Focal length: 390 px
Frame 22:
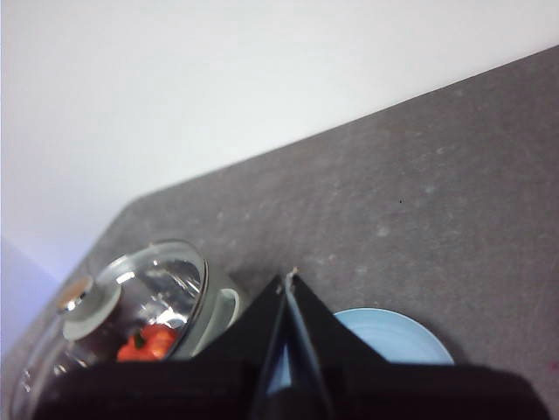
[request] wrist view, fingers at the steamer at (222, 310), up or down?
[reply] down
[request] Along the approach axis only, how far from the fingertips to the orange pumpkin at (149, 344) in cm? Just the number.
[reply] 22
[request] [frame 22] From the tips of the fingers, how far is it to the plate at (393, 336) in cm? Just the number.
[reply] 29
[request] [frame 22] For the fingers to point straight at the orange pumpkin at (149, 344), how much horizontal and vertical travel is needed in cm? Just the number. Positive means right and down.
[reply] [-14, 21]
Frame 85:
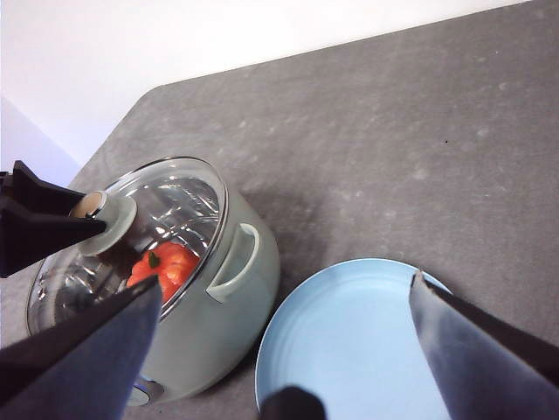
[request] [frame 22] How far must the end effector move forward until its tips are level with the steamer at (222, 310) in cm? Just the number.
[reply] 21
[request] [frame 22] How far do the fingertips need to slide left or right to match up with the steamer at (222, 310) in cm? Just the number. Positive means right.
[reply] -6
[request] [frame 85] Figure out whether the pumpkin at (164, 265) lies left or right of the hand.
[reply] left
